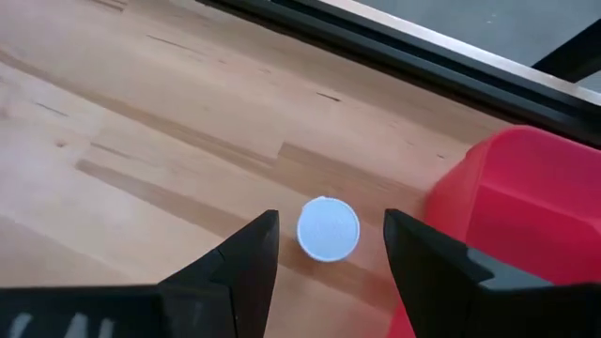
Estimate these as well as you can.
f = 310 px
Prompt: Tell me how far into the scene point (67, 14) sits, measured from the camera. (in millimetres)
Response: About 211 millimetres from the camera.

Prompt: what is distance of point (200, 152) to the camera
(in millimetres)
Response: I'd say 193 millimetres.

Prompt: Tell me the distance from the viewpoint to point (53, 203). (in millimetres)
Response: It's about 187 millimetres away.

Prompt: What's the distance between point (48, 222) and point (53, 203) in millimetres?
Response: Best guess: 12 millimetres.

